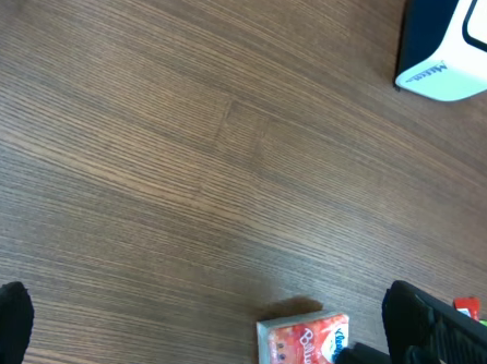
Give the depth of the red packet at (301, 340) relative to the camera. Give it in cm. Use a full sentence.
The red packet at (301, 340) sits 26.9 cm from the camera.
Side offset from my fingertips to the red packet at (301, 340), in cm? Use a full sentence.
Measured left/right from the fingertips, the red packet at (301, 340) sits 7.1 cm right.
My hand camera: how far up or down to the red packet at (301, 340) from my aim, in cm? Use a full sentence.
For the arm to point straight at the red packet at (301, 340), its up/down shift in the gripper's own frame is 15.9 cm down.
